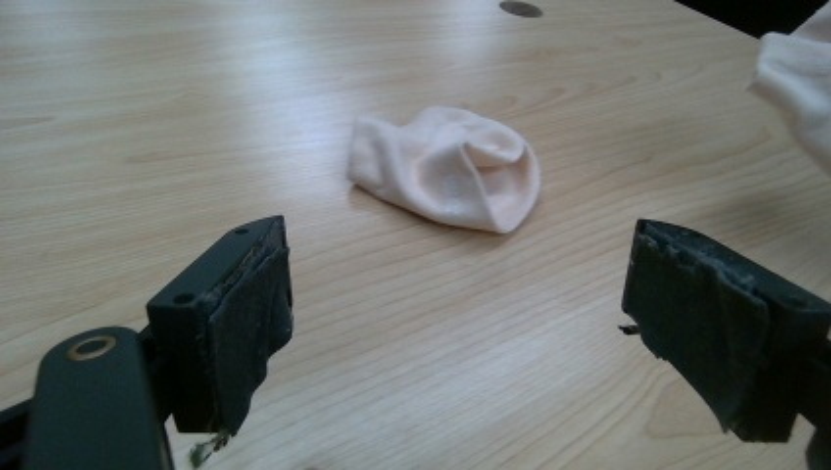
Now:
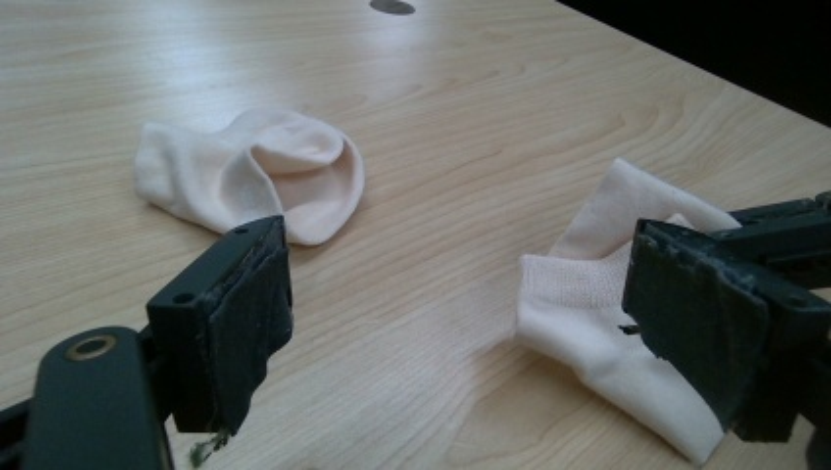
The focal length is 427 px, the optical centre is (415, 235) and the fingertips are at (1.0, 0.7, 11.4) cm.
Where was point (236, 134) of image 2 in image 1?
[423, 128]
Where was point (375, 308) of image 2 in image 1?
[562, 294]
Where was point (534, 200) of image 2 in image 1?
[689, 208]
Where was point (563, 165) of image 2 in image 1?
[713, 176]
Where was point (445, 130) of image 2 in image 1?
[595, 134]
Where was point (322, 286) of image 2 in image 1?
[513, 270]
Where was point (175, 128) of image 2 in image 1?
[381, 121]
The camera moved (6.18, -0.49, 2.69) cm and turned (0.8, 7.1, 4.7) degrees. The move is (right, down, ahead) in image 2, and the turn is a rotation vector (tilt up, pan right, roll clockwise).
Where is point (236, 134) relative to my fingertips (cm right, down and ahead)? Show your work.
In image 1: (423, 128)
Lens distortion: small
With the camera's turn undone = (423, 128) rotated by (-0.8, -7.1, -4.7) degrees = (361, 136)
Parallax in x = 361 - 236 = 125 px
Pixels from centre = 361 - 415 = -54 px
Depth = (focal length * move right - pixels from centre * move ahead) / parallax = (427 * 6.18 - (-54) * 2.69) / 125 = (2638.86 - (-145.26)) / 125 = 2784.12 / 125 = 22.3 cm
Right of the camera = (x - centre x) * depth / focal length = (236 - 415) * 22.3 / 427 = -9.3 cm
Down from the camera = (y - centre y) * depth / focal length = (134 - 235) * 22.3 / 427 = -5.3 cm
From the fingertips = (right, down, depth) - fingertips = (-9.3, -5.3, 22.3) - (1.0, 0.7, 11.4) = (-10.3, -6.0, 10.9) cm
If I closed now, would that point be between the fingertips? no
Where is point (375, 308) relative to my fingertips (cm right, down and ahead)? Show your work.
In image 1: (562, 294)
Lens distortion: small
With the camera's turn undone = (562, 294) rotated by (-0.8, -7.1, -4.7) degrees = (510, 288)
Parallax in x = 510 - 375 = 135 px
Pixels from centre = 510 - 415 = 95 px
Depth = (focal length * move right - pixels from centre * move ahead) / parallax = (427 * 6.18 - 95 * 2.69) / 135 = (2638.86 - 255.55) / 135 = 2383.31 / 135 = 17.7 cm
Right of the camera = (x - centre x) * depth / focal length = (375 - 415) * 17.7 / 427 = -1.7 cm
Down from the camera = (y - centre y) * depth / focal length = (308 - 235) * 17.7 / 427 = 3.0 cm
From the fingertips = (right, down, depth) - fingertips = (-1.7, 3.0, 17.7) - (1.0, 0.7, 11.4) = (-2.7, 2.3, 6.3) cm
If I closed now, would that point be between the fingertips? no
